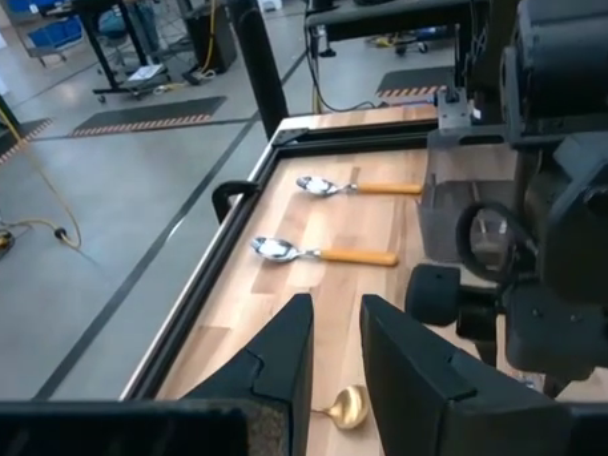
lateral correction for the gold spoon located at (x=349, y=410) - right
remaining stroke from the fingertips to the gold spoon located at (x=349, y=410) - 20 cm
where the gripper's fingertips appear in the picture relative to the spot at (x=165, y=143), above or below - below
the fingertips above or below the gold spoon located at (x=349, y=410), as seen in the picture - above
